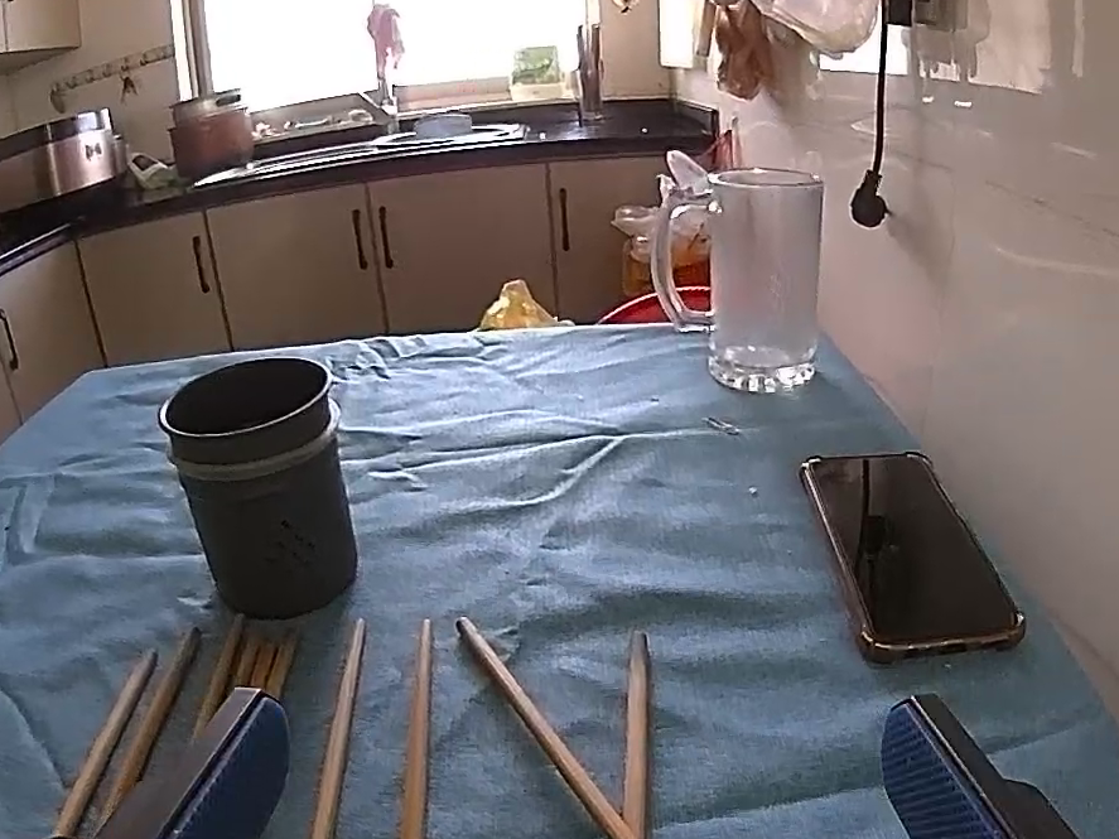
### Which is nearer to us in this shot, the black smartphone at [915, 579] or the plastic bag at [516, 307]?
the black smartphone

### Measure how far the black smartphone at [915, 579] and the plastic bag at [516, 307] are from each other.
approx. 28.4 inches

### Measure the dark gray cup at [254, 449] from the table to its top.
approx. 3.8 inches

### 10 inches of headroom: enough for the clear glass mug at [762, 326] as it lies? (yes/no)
yes

